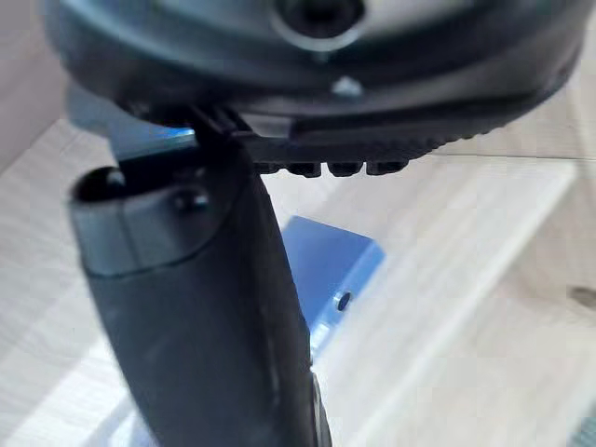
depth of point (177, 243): 47 millimeters
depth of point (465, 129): 63 millimeters
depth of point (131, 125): 57 millimeters
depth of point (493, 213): 276 millimeters
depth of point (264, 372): 61 millimeters
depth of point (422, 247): 308 millimeters
